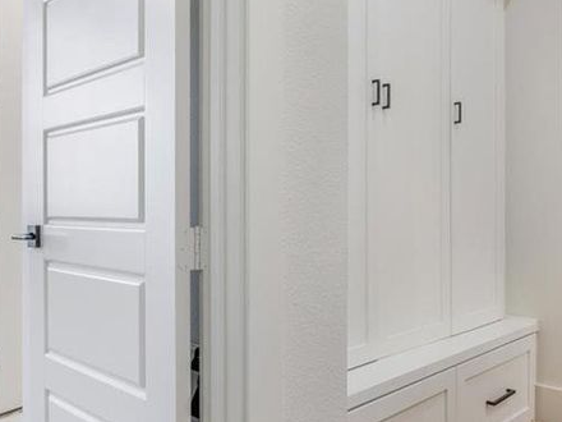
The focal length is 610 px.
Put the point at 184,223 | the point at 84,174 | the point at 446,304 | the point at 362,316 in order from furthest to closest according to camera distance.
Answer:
the point at 446,304
the point at 362,316
the point at 84,174
the point at 184,223

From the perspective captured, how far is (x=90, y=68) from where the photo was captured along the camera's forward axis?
4.99 feet

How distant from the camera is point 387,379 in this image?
1.68m

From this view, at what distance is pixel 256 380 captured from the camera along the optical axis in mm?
1215

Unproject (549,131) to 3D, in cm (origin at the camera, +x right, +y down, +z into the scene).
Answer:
(109, -32, 239)

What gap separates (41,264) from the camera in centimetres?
173

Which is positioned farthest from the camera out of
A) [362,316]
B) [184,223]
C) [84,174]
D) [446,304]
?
[446,304]

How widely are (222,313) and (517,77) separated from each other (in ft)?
6.09

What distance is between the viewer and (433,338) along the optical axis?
2096 millimetres

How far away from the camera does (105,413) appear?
1.46m

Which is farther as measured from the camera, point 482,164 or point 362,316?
point 482,164

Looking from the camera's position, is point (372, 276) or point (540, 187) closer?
point (372, 276)

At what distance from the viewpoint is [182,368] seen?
1227 millimetres

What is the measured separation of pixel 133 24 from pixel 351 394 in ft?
3.40

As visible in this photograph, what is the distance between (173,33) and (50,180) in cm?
67

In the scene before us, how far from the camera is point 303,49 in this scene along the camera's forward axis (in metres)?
1.33

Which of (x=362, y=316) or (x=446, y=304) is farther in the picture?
(x=446, y=304)

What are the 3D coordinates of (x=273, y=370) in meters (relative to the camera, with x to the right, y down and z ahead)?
(-0.01, 0.33, 1.25)

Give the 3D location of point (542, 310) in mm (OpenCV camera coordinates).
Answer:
(1086, 411, 2456)

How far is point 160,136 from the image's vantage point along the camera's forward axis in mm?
1256

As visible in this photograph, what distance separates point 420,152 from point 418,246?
0.32 m

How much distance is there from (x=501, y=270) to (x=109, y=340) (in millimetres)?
1705

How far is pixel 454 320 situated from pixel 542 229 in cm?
59
